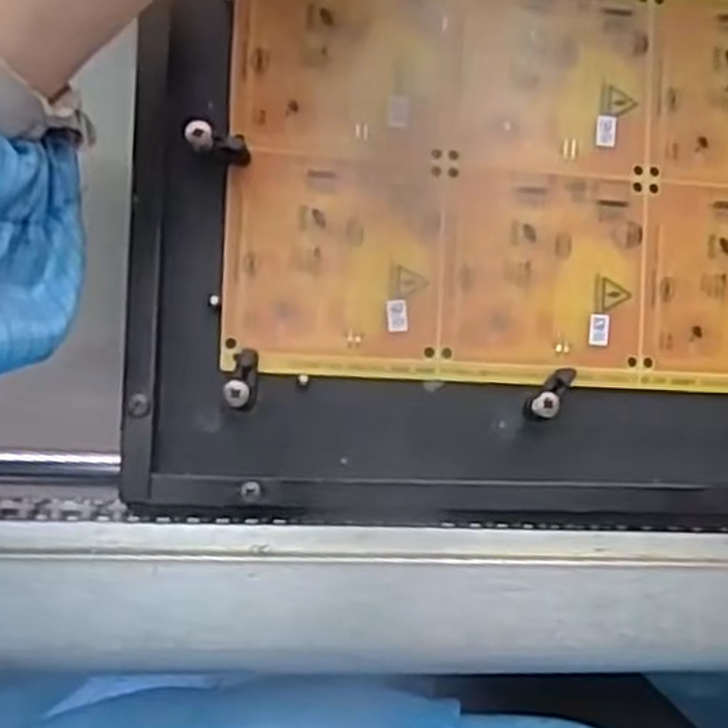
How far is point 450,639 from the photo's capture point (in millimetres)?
306

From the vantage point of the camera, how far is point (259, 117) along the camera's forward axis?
0.318 m

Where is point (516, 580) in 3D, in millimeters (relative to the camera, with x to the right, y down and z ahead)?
(51, 72, 304)

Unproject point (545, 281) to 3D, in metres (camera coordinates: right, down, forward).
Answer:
(0.063, -0.028, 0.318)

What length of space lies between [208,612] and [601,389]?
15.0 cm

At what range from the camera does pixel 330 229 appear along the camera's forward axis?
1.044ft

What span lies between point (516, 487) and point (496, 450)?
0.015 meters

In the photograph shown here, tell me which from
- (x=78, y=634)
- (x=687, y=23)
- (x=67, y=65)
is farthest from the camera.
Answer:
(x=687, y=23)

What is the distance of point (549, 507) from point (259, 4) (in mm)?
194

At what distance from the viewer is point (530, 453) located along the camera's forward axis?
0.317 meters

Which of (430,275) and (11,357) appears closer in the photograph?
(11,357)

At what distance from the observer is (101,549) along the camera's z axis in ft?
0.982

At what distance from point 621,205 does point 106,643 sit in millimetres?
222

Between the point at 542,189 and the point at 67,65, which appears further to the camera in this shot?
the point at 542,189

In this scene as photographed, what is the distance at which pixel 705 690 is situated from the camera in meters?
0.541

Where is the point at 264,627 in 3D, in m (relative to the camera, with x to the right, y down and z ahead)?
(-0.031, 0.085, 0.302)

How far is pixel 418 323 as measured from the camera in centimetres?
31.7

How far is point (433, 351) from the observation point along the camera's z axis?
316 mm

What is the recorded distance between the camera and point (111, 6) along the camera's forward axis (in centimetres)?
20.4

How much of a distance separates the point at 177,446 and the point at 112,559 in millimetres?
41

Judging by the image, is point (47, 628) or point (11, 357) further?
point (47, 628)

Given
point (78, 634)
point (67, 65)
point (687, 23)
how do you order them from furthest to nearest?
point (687, 23) > point (78, 634) > point (67, 65)

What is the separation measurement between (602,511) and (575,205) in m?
0.107
